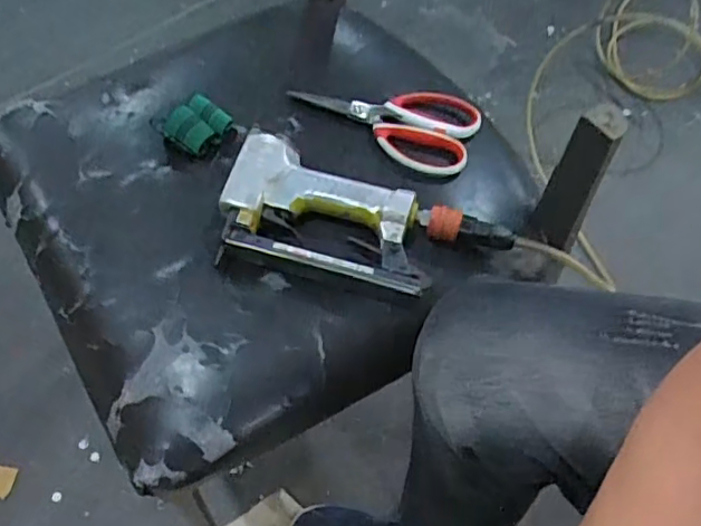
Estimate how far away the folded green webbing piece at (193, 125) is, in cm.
61.7
